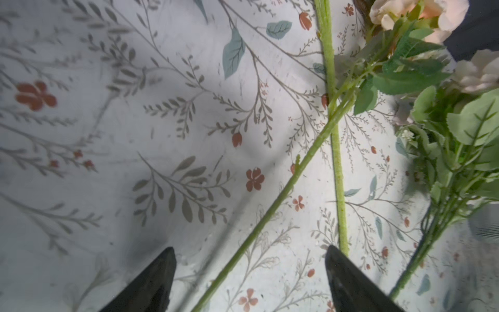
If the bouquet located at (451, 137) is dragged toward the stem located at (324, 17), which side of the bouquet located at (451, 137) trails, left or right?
Right.

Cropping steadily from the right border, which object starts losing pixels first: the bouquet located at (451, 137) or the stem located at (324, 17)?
The bouquet.

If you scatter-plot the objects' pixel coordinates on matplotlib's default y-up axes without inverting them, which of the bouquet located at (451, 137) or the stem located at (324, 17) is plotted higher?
The bouquet.

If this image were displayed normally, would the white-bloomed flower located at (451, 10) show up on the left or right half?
Right.

